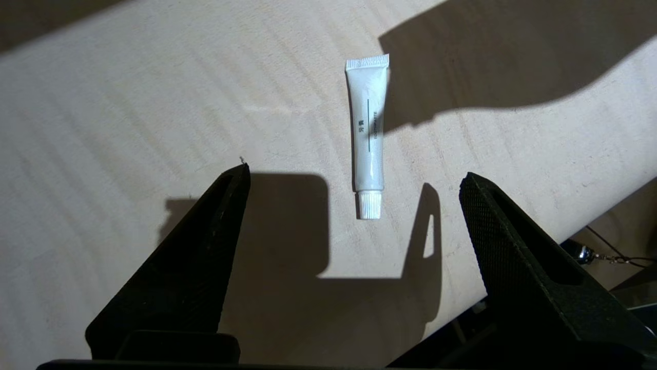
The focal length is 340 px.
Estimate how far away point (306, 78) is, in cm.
14.3
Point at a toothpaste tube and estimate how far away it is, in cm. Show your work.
Location: (368, 138)
Opposite edges: (367, 57), (367, 219)
Size in pixels = 219 - 57 = 162 px
True size ≈ 7.1 cm
Depth = focal length · true size / size in pixels = 340 · 7.1 / 162 = 14.9 cm
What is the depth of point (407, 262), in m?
0.15
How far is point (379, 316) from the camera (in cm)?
14.8
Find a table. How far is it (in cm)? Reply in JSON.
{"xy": [129, 102], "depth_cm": 13.1}
